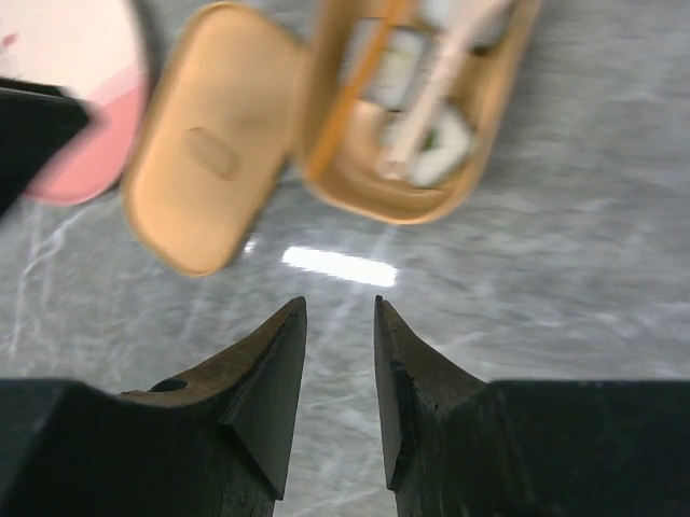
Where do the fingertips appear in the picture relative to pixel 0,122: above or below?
In the picture, the fingertips are below pixel 0,122.
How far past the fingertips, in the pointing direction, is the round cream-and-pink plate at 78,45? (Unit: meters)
That'd be 0.235 meters.
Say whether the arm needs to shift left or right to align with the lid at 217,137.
Confirmed: left.
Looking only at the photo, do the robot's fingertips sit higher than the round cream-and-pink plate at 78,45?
No.
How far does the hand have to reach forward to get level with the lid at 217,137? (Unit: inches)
Still 6.6 inches.
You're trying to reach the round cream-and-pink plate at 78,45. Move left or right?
It's left for the round cream-and-pink plate at 78,45.
